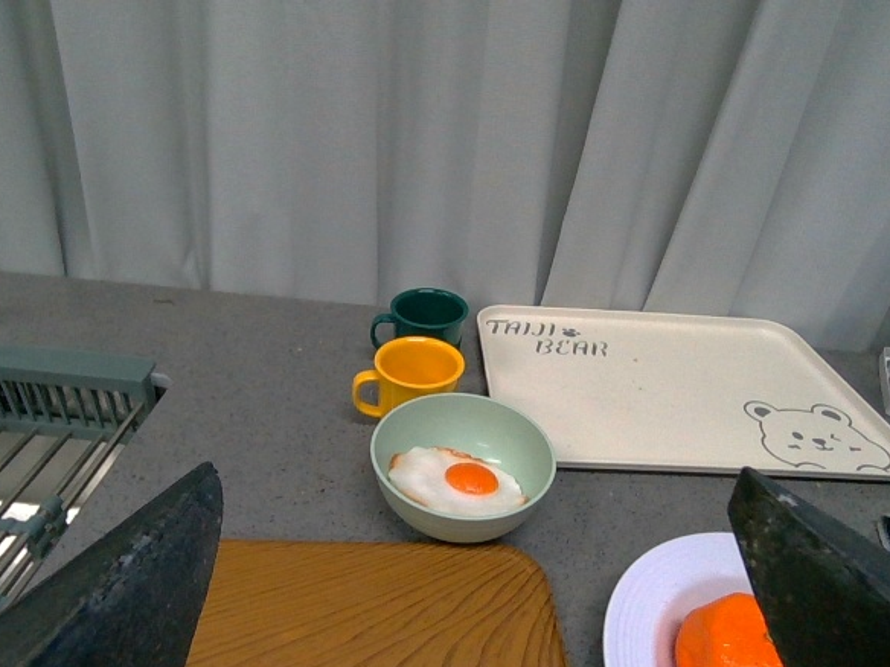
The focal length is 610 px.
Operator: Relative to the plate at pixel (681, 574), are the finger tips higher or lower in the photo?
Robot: higher
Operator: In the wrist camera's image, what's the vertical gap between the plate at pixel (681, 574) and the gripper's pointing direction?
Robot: 24.5 cm down
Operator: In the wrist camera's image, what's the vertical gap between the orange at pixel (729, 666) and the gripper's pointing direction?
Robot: 22.9 cm down
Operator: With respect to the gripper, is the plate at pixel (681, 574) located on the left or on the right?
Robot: right
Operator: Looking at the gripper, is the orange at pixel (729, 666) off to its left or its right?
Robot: right
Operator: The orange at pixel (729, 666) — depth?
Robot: 32.2 cm
